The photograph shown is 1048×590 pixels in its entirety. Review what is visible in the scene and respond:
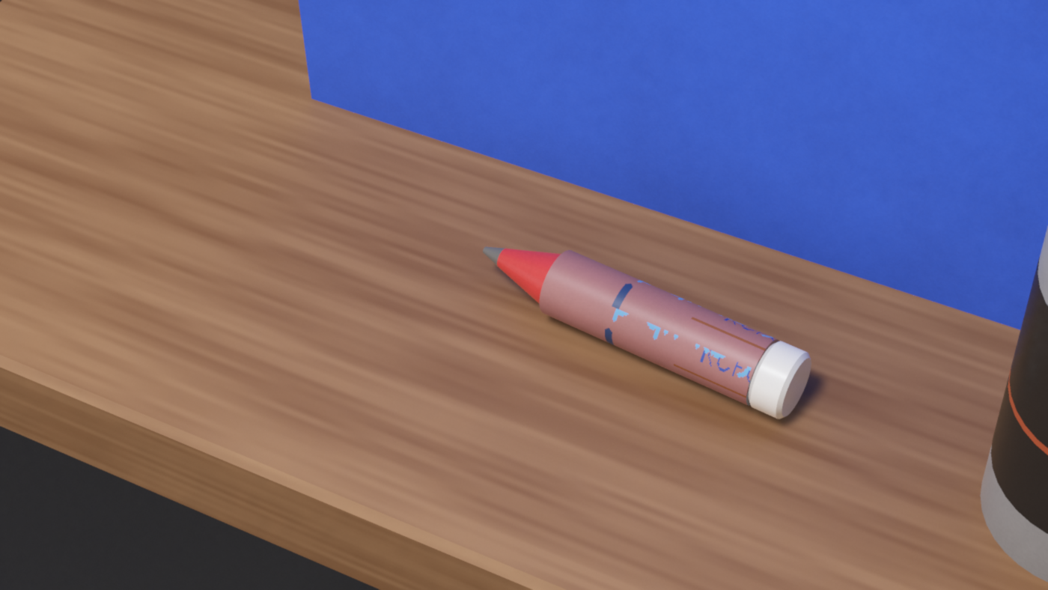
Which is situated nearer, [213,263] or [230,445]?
[230,445]

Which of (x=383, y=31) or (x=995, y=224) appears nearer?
(x=995, y=224)

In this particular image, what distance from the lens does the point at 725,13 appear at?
421 mm

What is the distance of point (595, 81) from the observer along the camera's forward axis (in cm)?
45.4

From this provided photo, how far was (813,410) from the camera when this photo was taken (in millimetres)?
428

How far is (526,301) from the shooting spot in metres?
0.454

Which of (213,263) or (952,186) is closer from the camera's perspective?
(952,186)

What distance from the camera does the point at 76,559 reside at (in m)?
1.444

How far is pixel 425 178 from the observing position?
1.593ft

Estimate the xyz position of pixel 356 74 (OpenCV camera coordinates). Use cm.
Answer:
(-4.5, -5.9, 49.4)

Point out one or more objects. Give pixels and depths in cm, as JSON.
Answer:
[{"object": "marker", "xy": [661, 327], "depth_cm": 42.7}]

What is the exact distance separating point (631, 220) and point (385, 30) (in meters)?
0.080

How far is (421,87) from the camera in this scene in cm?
48.5

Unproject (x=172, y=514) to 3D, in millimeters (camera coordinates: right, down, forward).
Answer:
(-280, 175, 1472)

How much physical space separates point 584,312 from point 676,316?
0.023 metres

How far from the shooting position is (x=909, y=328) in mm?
445

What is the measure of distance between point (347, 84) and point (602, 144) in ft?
0.250

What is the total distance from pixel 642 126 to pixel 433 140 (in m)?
0.066
